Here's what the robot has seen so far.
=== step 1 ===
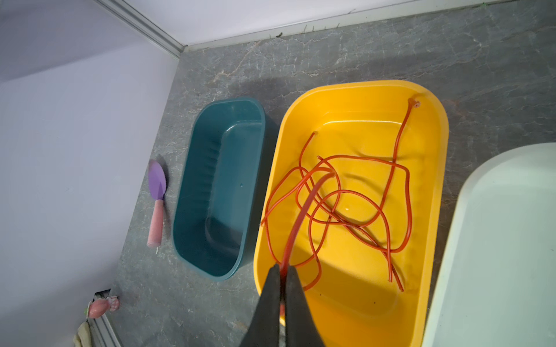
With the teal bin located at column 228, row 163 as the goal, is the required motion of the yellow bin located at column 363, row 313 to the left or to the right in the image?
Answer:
Left
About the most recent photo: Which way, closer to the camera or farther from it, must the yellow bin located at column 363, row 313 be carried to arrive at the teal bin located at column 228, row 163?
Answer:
Farther
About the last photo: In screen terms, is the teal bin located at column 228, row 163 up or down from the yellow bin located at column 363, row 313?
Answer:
Up
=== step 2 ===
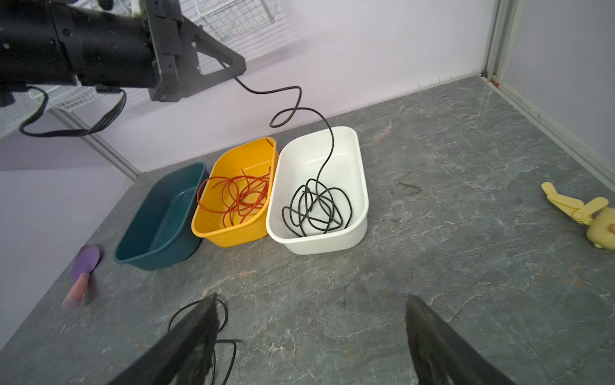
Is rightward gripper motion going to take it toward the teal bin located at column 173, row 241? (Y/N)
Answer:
N
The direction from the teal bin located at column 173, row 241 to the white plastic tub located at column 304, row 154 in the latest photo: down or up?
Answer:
Up
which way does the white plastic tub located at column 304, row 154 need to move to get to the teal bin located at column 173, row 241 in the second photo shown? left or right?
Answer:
Left
